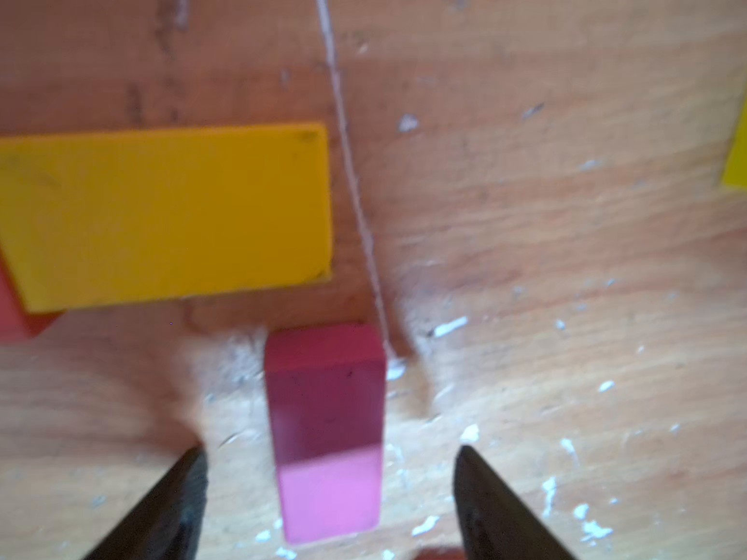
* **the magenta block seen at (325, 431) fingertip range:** 2.4 centimeters
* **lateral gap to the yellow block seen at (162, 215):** 3.0 centimeters to the left
